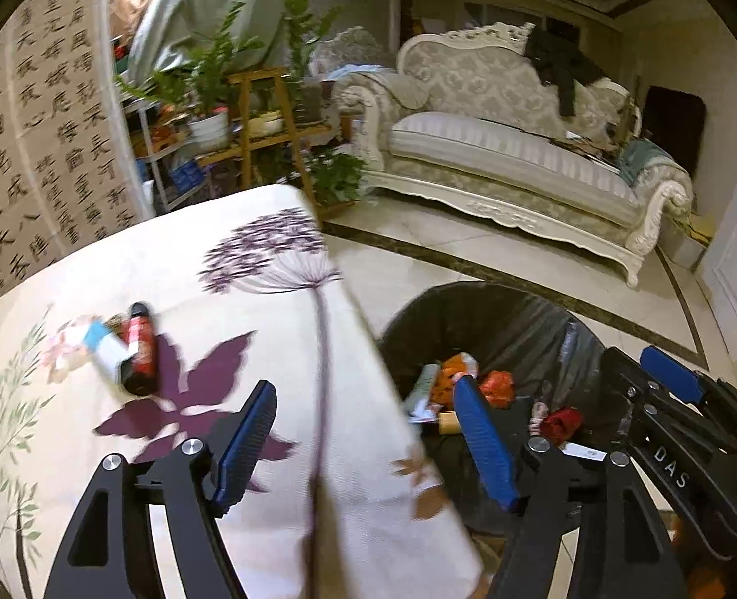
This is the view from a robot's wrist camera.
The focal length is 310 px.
Of the table near (241, 291) and the small can near (140, 351), the camera is closer to the small can.
Looking through the camera, the spot at pixel (615, 262) is about 130 cm away.
The camera is separated from the spot at pixel (301, 157) by 112 cm.
Between the small can near (140, 351) and the table near (241, 291), the distance is 9 cm.
The distance from the camera to the spot at pixel (158, 294) is 21 cm.
From the lens, the spot at pixel (263, 360) is about 17 cm away.
The range from the camera to the spot at pixel (516, 227) is 134 cm.
Of the spot at pixel (626, 293) and the spot at pixel (215, 153), the shallower in depth is the spot at pixel (215, 153).
